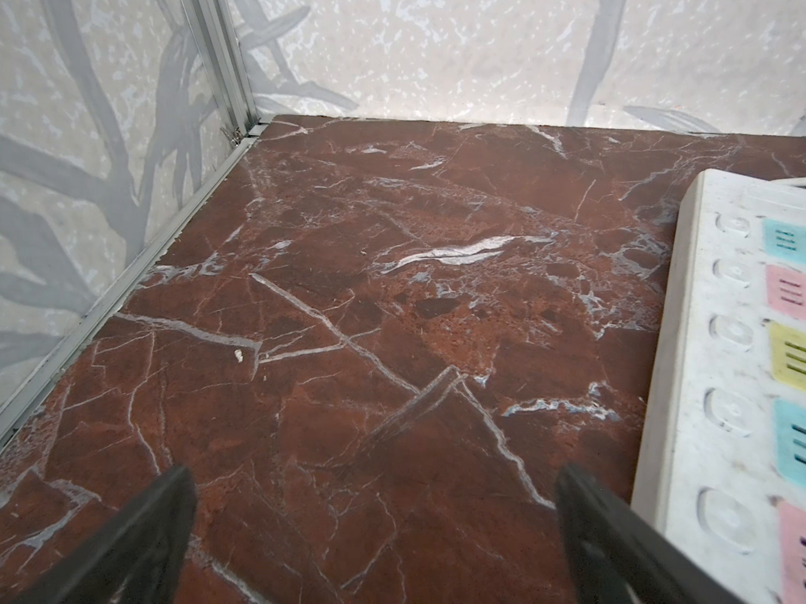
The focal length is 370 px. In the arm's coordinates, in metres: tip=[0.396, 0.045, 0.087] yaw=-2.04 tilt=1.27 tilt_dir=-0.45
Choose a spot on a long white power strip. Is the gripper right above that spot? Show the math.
Long white power strip: pixel (766, 487)
Going straight down, the gripper lands at: (385, 558)
Error right in the image ≈ 0.138 m
Error up in the image ≈ 0.011 m
Image right, in the arm's axes = (cos(yaw), sin(yaw)) = (cos(-2.04), sin(-2.04)) = (-0.452, -0.892)
Image up, in the arm's axes = (-sin(yaw), cos(yaw)) = (0.892, -0.452)
Move = error right * image right + error up * image up = 0.138 * (-0.452, -0.892) + 0.011 * (0.892, -0.452) = (-0.053, -0.128) m
Target = tip + move = (0.396, 0.045) + (-0.053, -0.128) = (0.343, -0.083) m
Distance to move = sqrt((-0.053)^2 + (-0.128)^2) = 0.139 m
Lined up (within 0.02 m)? 0.139 >= 0.02, so no
